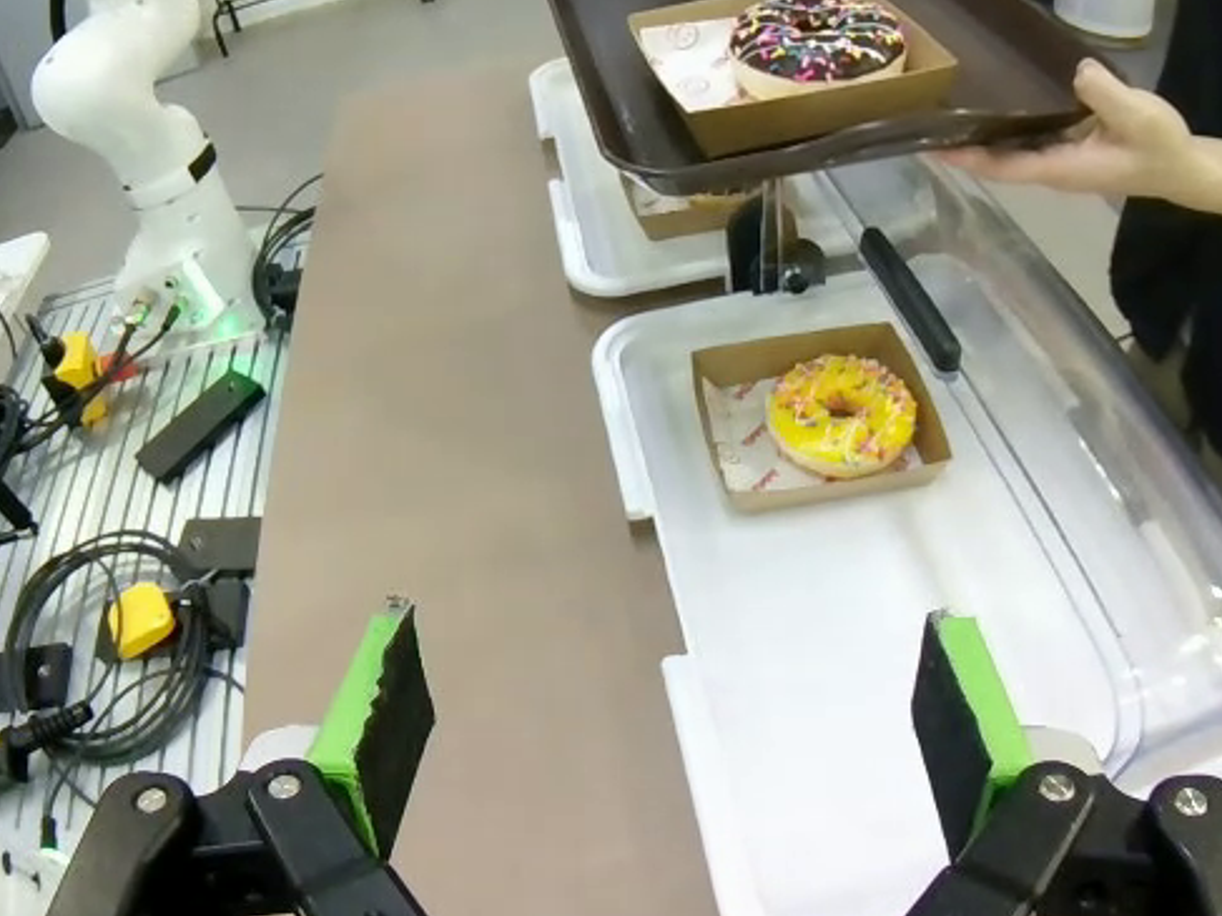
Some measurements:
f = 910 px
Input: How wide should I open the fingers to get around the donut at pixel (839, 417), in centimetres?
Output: 9.4
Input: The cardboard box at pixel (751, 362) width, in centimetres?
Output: 14.8
